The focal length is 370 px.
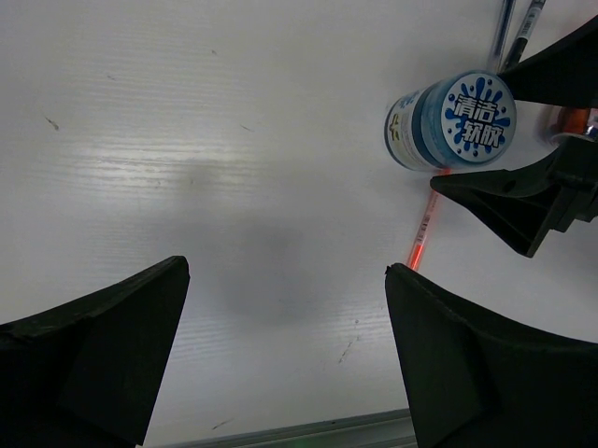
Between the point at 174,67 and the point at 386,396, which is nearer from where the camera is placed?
the point at 174,67

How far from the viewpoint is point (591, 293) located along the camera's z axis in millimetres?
386

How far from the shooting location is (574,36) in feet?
0.708

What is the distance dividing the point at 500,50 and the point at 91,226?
0.357m

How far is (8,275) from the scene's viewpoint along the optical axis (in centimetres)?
24.0

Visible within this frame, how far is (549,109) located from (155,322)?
38.6cm

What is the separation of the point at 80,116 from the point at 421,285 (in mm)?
240

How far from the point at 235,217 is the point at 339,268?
95mm

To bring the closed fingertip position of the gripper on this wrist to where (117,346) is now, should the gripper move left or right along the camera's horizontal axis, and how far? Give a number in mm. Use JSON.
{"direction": "left", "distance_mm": 42}

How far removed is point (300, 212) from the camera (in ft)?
0.947

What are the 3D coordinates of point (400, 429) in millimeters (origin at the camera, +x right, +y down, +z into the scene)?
(94, 189, 339)

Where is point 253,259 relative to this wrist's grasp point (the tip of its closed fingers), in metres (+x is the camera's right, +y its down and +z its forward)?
(-0.029, 0.008, 0.134)

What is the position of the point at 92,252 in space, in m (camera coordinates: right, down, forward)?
(-0.143, 0.017, 0.252)

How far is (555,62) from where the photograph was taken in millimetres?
229

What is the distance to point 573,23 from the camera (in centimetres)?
33.7

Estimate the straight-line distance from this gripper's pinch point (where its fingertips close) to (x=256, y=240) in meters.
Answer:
0.135

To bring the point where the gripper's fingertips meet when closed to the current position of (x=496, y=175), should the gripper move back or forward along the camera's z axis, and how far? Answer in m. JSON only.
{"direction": "forward", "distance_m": 0.058}

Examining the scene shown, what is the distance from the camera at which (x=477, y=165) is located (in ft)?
0.813

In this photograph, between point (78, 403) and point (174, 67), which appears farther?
point (174, 67)

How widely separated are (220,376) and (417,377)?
0.710ft

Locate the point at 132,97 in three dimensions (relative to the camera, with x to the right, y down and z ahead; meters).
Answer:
(-0.113, -0.088, 0.247)

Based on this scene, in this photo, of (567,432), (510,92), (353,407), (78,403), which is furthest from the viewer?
(353,407)

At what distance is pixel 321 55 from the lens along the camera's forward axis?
27.8 cm

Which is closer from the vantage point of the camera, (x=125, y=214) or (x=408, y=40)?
(x=125, y=214)

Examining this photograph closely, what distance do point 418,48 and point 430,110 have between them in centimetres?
9.0

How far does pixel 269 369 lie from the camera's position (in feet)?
0.979

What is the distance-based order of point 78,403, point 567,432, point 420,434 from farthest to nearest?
point 420,434, point 78,403, point 567,432
